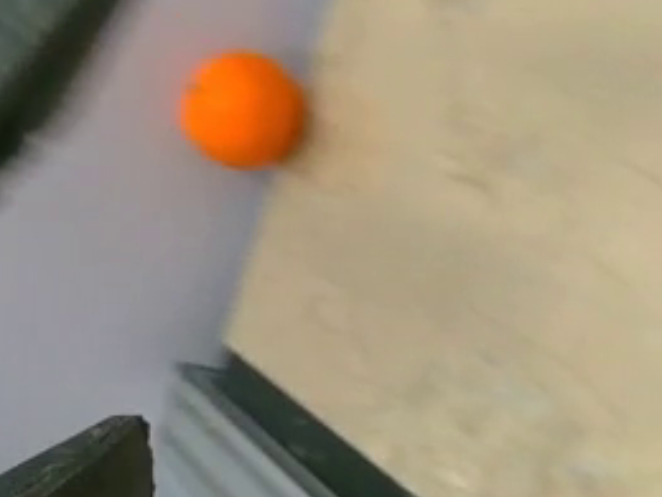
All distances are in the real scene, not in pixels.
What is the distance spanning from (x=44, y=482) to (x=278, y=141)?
55.5cm

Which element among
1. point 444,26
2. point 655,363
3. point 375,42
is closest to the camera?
point 655,363

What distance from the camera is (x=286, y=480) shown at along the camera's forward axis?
23.70 inches

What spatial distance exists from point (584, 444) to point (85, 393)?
15.91 inches

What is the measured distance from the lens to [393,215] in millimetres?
577

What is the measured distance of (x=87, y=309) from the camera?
69.7cm

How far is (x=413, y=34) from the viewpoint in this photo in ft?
1.96

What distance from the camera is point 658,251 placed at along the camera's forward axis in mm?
409

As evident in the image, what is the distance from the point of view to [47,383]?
2.292 ft

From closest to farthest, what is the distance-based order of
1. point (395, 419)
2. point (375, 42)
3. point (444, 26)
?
point (395, 419)
point (444, 26)
point (375, 42)

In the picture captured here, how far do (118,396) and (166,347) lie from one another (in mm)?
48

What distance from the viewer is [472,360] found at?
493mm

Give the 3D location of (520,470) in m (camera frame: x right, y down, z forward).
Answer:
(0.087, 0.102, 0.449)

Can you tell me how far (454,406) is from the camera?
497 millimetres

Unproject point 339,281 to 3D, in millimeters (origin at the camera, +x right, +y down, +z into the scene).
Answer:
(6, 21, 607)

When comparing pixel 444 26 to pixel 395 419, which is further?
pixel 444 26

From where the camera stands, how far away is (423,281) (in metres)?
0.54

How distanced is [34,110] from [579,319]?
0.30 meters

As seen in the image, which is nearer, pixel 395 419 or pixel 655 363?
pixel 655 363

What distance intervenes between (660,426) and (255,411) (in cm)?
32.8

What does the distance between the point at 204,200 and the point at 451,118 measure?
0.738 feet

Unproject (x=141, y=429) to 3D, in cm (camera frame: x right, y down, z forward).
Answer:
(-2.8, 2.7, 15.0)
